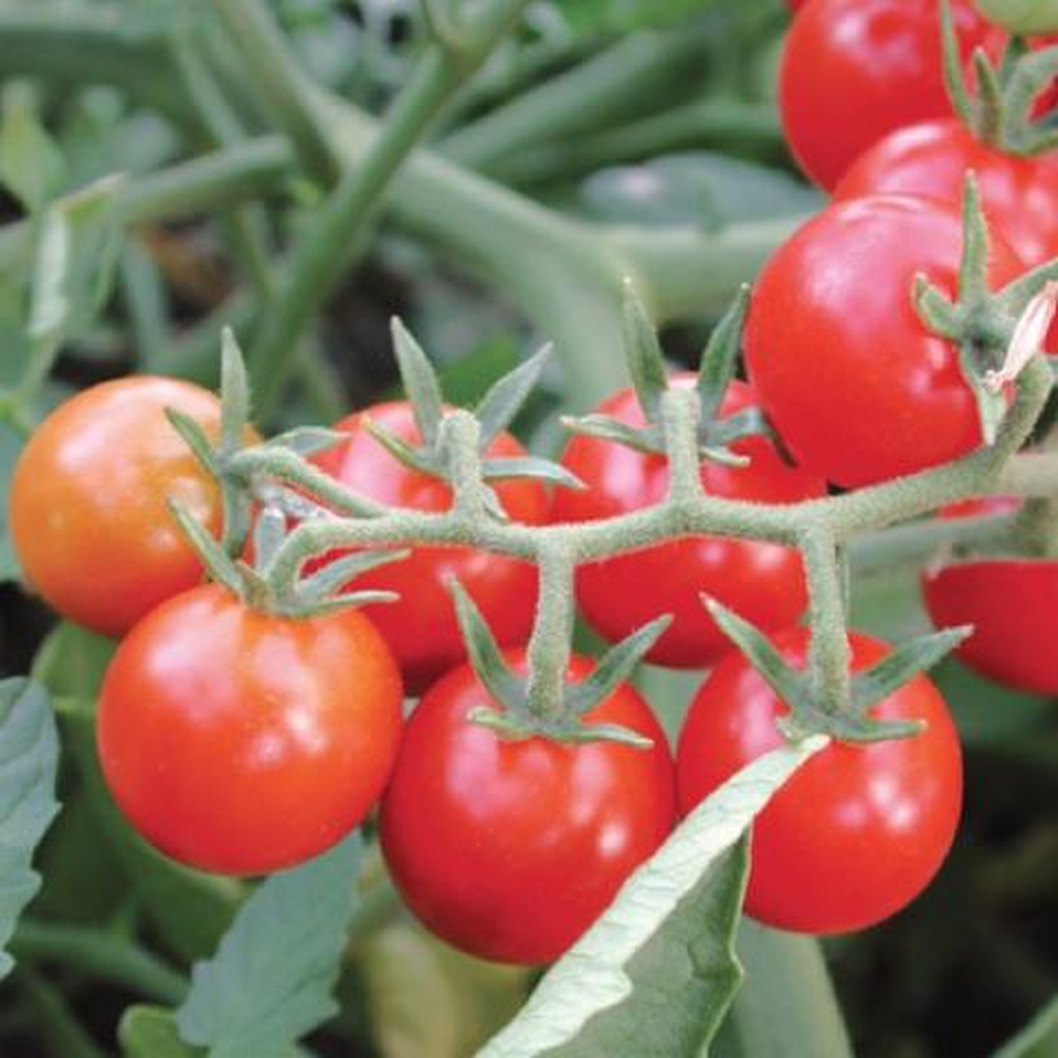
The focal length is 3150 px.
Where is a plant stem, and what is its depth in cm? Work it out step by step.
Pixel: (100, 957)
Endpoints: (18, 931), (186, 988)
Size in pixels = sqrt((186 - 18)**2 + (988 - 931)**2) = 177 px
Physical size ~ 2.3 cm
Depth = focal length * physical size / size in pixels = 3150 * 2.3 / 177 = 40.9 cm
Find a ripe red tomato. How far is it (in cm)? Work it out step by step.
Pixel: (521, 821)
Endpoints: (386, 860), (671, 776)
Size in pixels = sqrt((671 - 386)**2 + (860 - 776)**2) = 297 px
Physical size ~ 2.7 cm
Depth = focal length * physical size / size in pixels = 3150 * 2.7 / 297 = 28.6 cm
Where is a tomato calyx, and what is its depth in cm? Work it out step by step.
Pixel: (858, 684)
Endpoints: (719, 627), (931, 666)
Size in pixels = sqrt((931 - 719)**2 + (666 - 627)**2) = 216 px
Physical size ~ 1.9 cm
Depth = focal length * physical size / size in pixels = 3150 * 1.9 / 216 = 27.7 cm
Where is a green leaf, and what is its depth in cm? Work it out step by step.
Pixel: (73, 263)
Endpoints: (47, 347), (100, 181)
Size in pixels = sqrt((100 - 47)**2 + (347 - 181)**2) = 174 px
Physical size ~ 2.1 cm
Depth = focal length * physical size / size in pixels = 3150 * 2.1 / 174 = 38.0 cm
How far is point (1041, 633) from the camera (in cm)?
31.4
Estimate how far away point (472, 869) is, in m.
0.29
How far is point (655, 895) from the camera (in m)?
0.26
